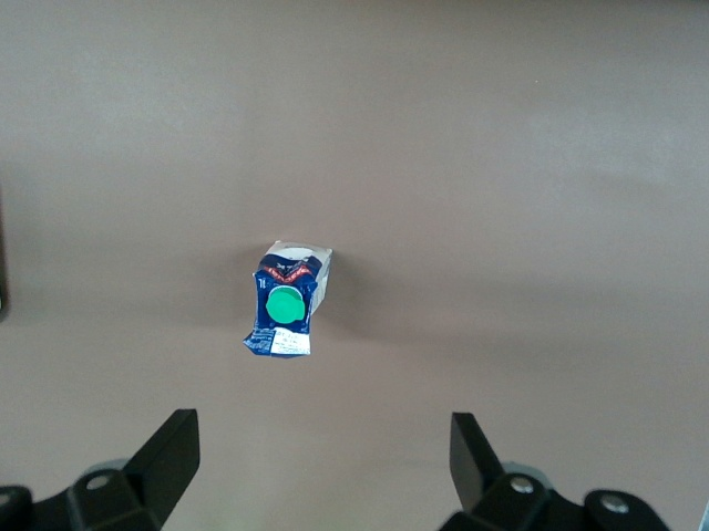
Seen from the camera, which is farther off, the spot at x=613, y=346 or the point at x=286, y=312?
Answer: spot at x=613, y=346
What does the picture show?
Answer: A small blue and white package with a green circle on it lies on a plain greyish surface, with two black gripper fingers at the bottom edge.
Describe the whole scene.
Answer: A small, mostly blue package with white areas, a red mark and a green circle rests on a plain, pale greyish surface. Two black gripper fingers reach in from the bottom corners, and part of a dark object shows at the left edge. Soft shadows fall on both sides of the package.
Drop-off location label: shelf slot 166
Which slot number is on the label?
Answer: Slot 166
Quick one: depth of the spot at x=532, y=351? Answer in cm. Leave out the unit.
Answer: 60.5
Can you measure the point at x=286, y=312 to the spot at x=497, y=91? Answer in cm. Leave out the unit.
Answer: 38.2
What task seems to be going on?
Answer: The gripper seems to be getting ready to pick up the small package.
